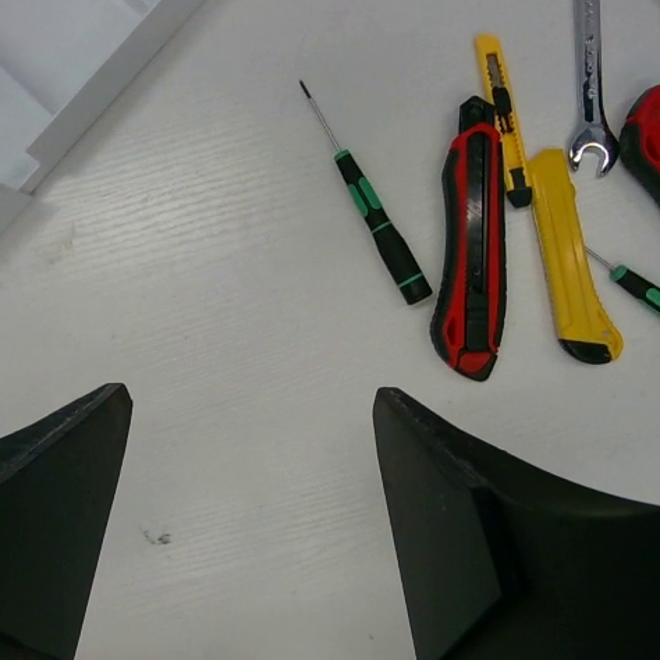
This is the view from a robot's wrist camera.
Sweeping left in the camera image, does the gripper travel away from or toward the red-black knife near (471,230)?
away from
Measuring the yellow knife near (561,244)'s sideways offset from the gripper along the camera's right-to-left axis, is it negative or positive?
negative
